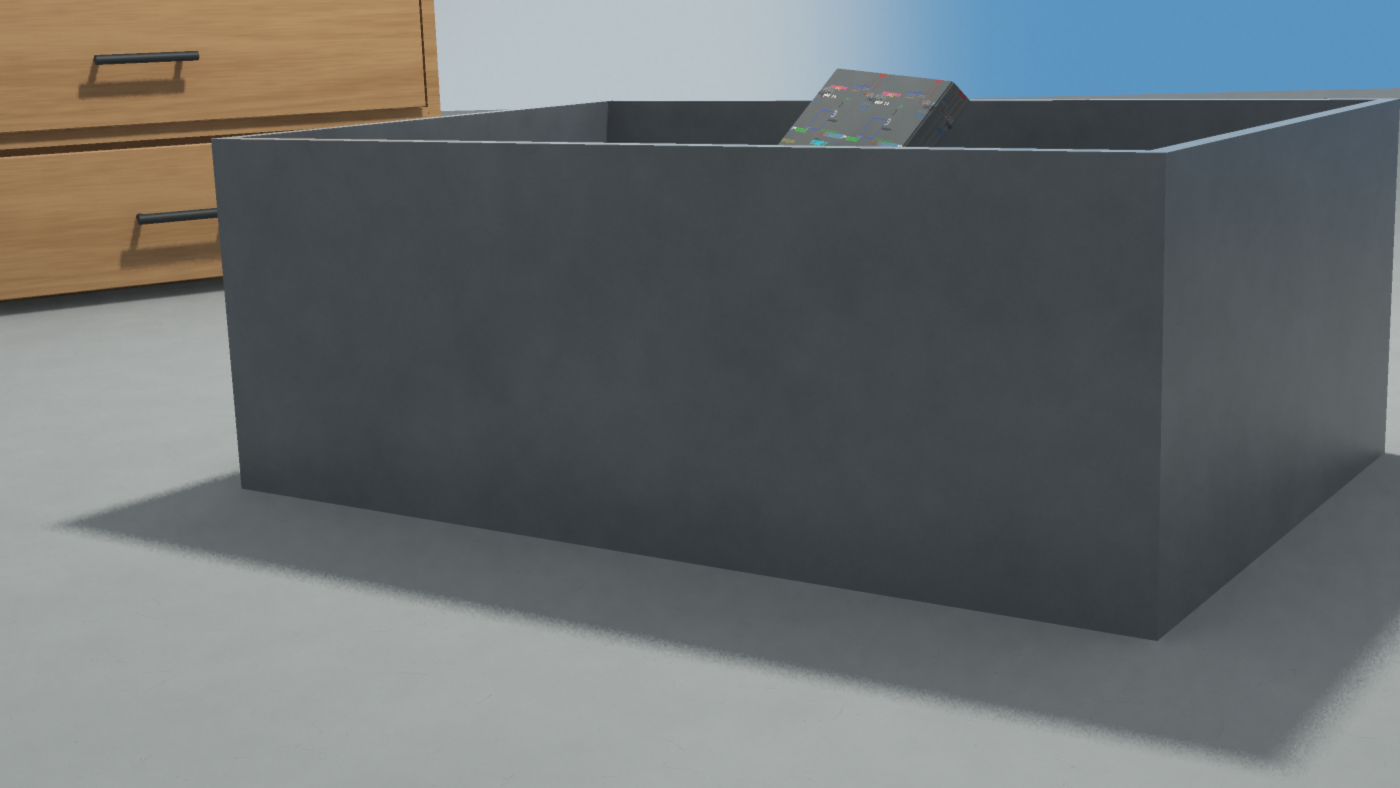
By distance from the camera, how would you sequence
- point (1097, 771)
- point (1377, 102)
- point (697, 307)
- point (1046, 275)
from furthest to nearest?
1. point (1377, 102)
2. point (697, 307)
3. point (1046, 275)
4. point (1097, 771)

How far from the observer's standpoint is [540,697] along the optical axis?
2.591ft

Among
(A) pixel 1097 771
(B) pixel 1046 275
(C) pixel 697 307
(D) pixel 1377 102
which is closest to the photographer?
(A) pixel 1097 771

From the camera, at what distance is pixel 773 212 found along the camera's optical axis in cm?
90.4

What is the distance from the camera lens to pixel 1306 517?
1.020 metres

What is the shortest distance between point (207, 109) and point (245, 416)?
103.6cm

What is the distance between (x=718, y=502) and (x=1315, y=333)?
13.43 inches

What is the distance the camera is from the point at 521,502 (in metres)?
1.033

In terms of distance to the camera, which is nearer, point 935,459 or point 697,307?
point 935,459

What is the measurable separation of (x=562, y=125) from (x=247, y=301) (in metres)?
0.342

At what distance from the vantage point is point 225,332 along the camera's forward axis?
1.761 m

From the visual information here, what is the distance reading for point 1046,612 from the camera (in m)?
0.861

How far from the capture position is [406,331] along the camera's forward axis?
3.471ft

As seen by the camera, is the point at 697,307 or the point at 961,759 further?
the point at 697,307

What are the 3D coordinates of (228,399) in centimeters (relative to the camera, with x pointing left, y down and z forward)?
(37.0, 0.4, 144.4)

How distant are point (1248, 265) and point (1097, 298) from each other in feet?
0.396

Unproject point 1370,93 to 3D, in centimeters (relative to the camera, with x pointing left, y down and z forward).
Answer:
(-185.0, -82.9, 507.5)

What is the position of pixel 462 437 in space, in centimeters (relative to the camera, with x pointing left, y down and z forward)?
(13.5, 2.5, 104.9)

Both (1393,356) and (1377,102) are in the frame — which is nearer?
(1377,102)

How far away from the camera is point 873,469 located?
0.900 meters

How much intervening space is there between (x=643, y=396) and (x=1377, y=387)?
18.55 inches

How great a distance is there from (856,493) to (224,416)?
64.4 centimetres

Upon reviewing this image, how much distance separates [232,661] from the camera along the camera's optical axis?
0.848 meters
